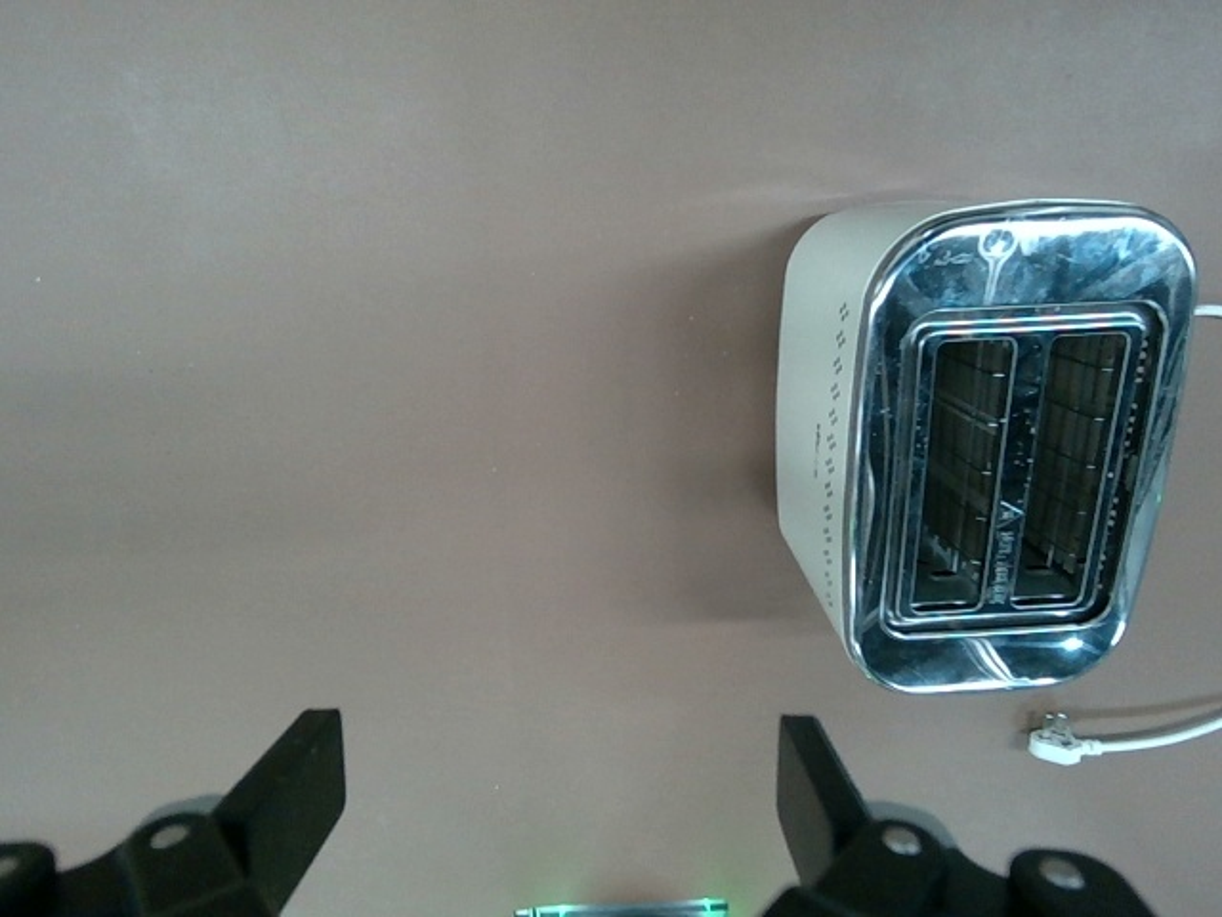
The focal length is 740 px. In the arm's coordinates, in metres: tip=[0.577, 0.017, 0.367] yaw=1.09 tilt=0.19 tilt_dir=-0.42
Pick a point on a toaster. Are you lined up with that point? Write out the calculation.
Toaster: at (982, 363)
Going straight down, the gripper lands at: (587, 388)
Error right in the picture: about 0.191 m
Error up in the picture: about 0.043 m
Picture right, in the arm's axes = (cos(yaw), sin(yaw)) = (cos(1.09), sin(1.09)) = (0.462, 0.887)
Picture up, in the arm's axes = (-sin(yaw), cos(yaw)) = (-0.887, 0.462)
Move = error right * picture right + error up * picture up = 0.191 * (0.462, 0.887) + 0.043 * (-0.887, 0.462) = (0.050, 0.189) m
Goal = tip + move = (0.577, 0.017) + (0.050, 0.189) = (0.627, 0.206) m
Length of the move = sqrt(0.050^2 + 0.189^2) = 0.196 m
Lined up (within 0.02 m)? 0.196 >= 0.02, so no
